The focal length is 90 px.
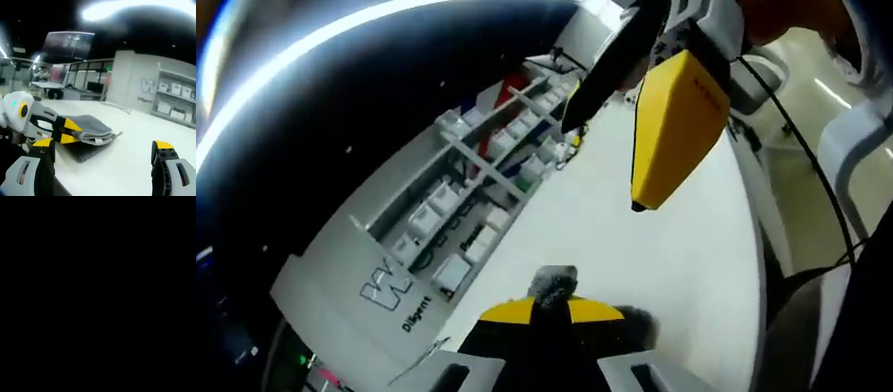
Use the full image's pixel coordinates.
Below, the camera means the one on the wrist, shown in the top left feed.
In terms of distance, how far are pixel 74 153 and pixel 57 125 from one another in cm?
9.6

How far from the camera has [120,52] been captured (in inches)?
112.87

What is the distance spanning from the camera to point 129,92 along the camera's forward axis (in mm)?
2820

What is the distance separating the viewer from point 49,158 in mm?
63

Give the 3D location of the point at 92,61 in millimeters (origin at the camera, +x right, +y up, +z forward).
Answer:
(-300, 1953, 4302)

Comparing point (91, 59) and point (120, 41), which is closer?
point (120, 41)

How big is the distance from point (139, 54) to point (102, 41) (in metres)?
1.479

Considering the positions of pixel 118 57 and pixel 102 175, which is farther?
pixel 118 57

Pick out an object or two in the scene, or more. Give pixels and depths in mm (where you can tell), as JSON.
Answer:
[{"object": "white table", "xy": [136, 163], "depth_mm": 192}, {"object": "folded grey towel", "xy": [89, 130]}]

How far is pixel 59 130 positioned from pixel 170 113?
2.646 metres

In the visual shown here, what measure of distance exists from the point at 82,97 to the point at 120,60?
73.35 inches

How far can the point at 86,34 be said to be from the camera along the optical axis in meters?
0.762

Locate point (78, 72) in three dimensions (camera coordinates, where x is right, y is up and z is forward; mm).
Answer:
(-1188, 1533, 4974)

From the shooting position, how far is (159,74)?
2001 millimetres

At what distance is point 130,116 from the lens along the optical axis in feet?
2.500

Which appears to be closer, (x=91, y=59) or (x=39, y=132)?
(x=39, y=132)

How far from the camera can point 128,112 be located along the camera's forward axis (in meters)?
0.907

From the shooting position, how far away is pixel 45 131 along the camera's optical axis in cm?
15.1
